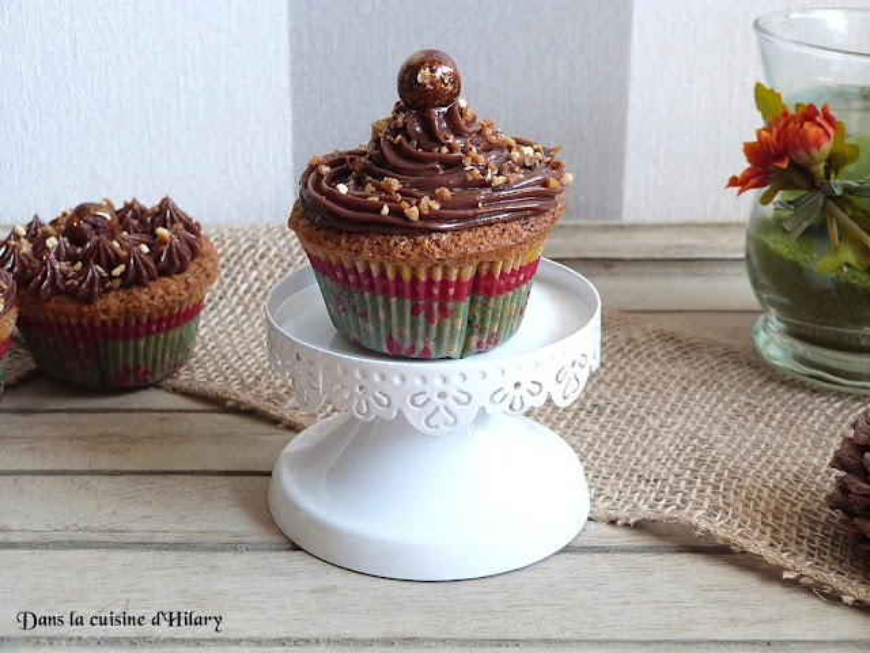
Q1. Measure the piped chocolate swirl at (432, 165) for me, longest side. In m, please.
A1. The estimated length of the piped chocolate swirl at (432, 165) is 0.07 meters.

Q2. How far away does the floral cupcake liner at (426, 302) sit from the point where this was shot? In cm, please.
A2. The floral cupcake liner at (426, 302) is at a depth of 45 centimeters.

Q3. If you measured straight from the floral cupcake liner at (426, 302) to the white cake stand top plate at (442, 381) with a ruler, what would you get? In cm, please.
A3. The white cake stand top plate at (442, 381) lies at a distance from the floral cupcake liner at (426, 302) of about 2 centimeters.

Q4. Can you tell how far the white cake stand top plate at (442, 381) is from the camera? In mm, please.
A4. In camera coordinates, the white cake stand top plate at (442, 381) has a depth of 449 millimeters.

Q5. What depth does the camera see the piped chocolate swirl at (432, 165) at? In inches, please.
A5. Looking through the camera, the piped chocolate swirl at (432, 165) is about 18 inches away.

